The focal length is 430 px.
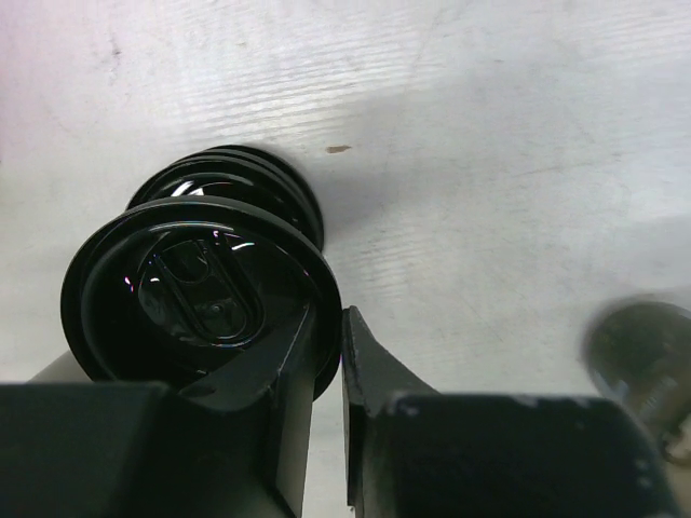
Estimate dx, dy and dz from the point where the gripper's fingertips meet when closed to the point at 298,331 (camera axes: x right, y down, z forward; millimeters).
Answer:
(-7, 1, -37)

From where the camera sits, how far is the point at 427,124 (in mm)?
220

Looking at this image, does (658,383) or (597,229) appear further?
(597,229)

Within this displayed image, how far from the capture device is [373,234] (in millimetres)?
241

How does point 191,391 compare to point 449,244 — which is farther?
point 449,244

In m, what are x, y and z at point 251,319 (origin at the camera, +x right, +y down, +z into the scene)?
(-0.033, 0.020, 0.151)

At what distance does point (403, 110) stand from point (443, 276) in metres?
0.10

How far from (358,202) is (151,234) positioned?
0.13 meters

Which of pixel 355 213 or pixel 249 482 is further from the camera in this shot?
pixel 355 213

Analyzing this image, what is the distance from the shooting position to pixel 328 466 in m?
0.30

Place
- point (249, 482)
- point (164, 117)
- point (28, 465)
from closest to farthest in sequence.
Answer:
point (28, 465)
point (249, 482)
point (164, 117)

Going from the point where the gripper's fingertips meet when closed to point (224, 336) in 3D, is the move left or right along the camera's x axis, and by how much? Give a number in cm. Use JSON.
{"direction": "left", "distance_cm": 3.8}

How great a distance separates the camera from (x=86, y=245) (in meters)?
0.13

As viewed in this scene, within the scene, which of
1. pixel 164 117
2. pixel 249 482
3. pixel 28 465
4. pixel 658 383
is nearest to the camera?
pixel 28 465

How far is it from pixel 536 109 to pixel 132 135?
8.39 inches

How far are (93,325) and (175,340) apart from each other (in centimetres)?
2.8

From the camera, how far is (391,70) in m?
0.21

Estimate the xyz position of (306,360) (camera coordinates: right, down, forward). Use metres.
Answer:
(-0.010, 0.026, 0.113)

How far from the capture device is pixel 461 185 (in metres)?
0.23

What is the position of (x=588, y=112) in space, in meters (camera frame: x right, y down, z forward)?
(0.125, -0.077, 0.214)

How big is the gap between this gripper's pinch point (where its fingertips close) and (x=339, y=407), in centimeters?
15.3

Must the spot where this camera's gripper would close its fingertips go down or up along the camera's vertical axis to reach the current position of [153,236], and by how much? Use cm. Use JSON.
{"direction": "up", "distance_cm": 2.5}

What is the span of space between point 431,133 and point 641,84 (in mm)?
105

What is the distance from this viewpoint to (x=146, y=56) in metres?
0.21

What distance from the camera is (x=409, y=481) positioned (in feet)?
0.10

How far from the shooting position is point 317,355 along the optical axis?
144mm

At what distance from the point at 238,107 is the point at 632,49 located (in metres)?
0.20
